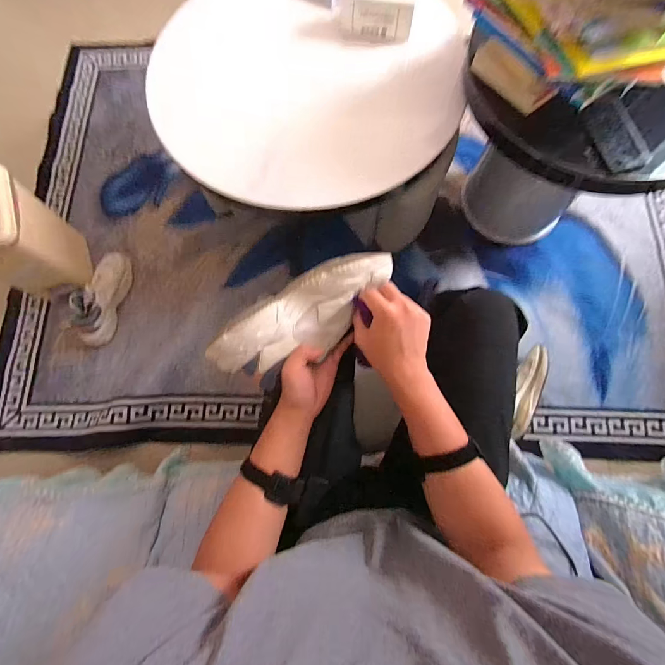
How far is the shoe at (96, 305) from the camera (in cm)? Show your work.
Opposite edges: (117, 252), (85, 346)
Real span across the view ≈ 31.1 cm
Apparent span = √((117 - 85)² + (346 - 252)²) = 99 px
Focal length ≈ 350 px
Distance = focal length × real span / apparent span = 350 × 31.1 / 99 = 109.9 cm
